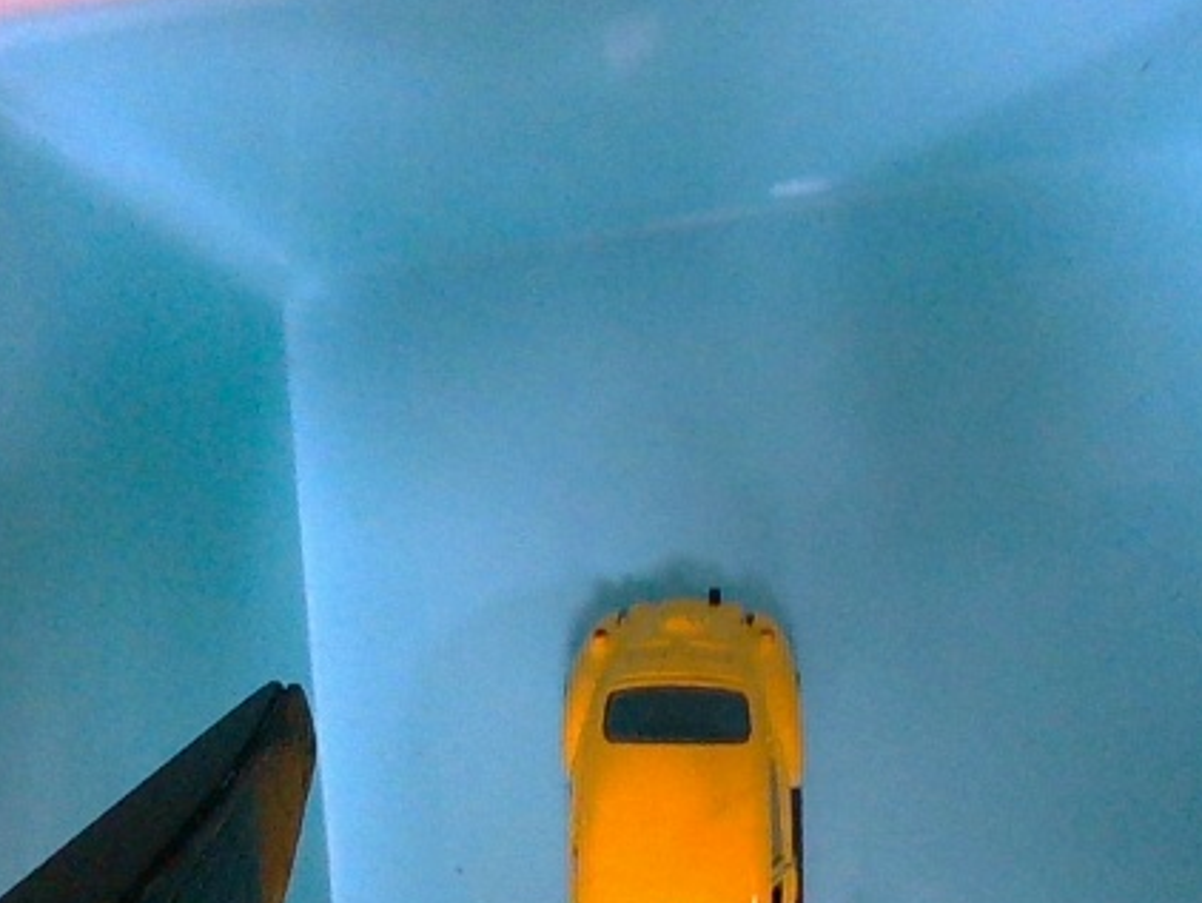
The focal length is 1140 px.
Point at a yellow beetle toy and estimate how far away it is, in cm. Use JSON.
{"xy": [685, 867], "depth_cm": 19.2}
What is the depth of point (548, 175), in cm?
22.1
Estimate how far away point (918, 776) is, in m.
0.23
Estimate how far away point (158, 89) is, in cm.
17.2
